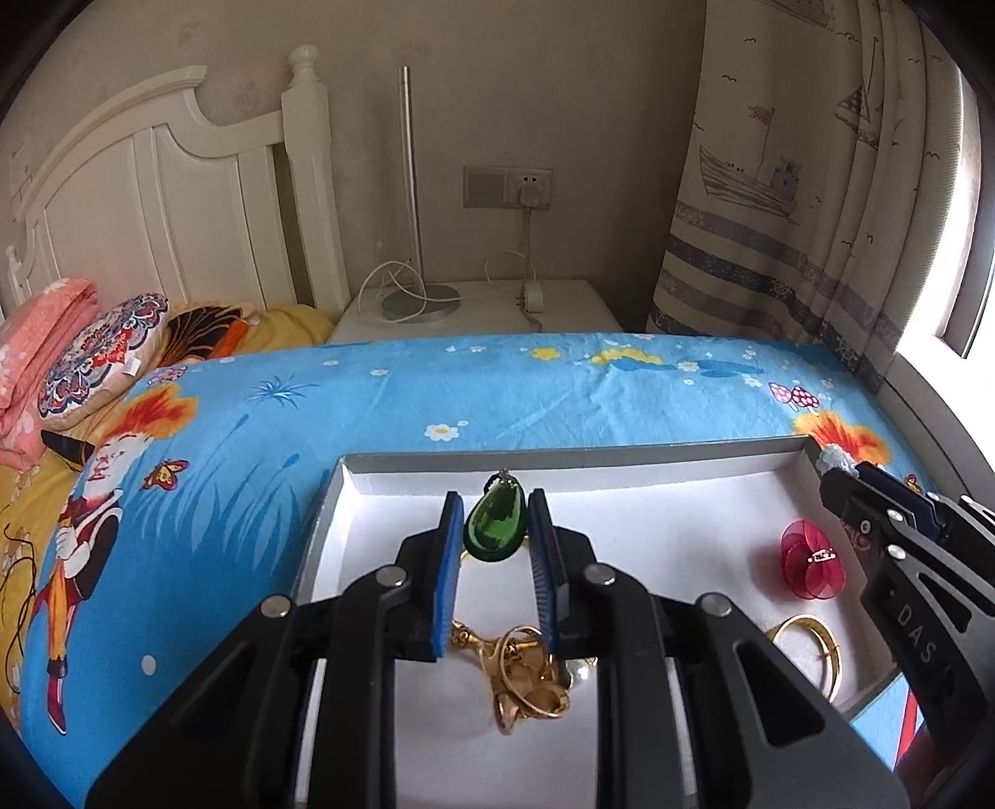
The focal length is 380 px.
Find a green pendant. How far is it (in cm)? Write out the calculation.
Pixel: (495, 523)
Endpoints: (477, 558), (520, 486)
Apparent size = √((520 - 477)² + (558 - 486)²) = 84 px
Actual size ≈ 2.7 cm
Distance from the camera = focal length · actual size / apparent size = 380 · 2.7 / 84 = 12.2 cm
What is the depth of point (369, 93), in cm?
51.3
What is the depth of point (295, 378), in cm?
27.2
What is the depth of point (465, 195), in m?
0.676
